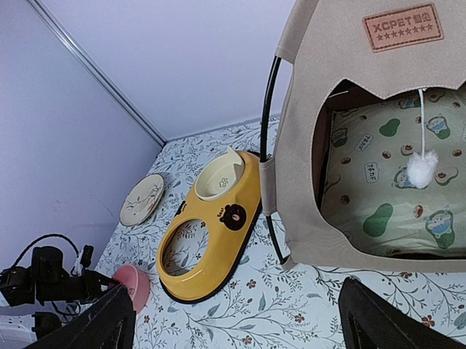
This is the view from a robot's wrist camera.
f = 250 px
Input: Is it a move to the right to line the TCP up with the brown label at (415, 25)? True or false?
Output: true
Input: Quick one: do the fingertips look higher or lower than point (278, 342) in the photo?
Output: In the photo, the fingertips appear higher than point (278, 342).
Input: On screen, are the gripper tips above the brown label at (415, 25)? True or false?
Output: False.
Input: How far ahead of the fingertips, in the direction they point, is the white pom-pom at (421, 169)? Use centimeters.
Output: Roughly 13 centimeters ahead of the tips.
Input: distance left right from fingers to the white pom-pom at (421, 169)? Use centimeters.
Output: Approximately 20 centimeters right.
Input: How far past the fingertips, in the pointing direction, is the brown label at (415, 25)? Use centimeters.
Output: Close to 11 centimeters.
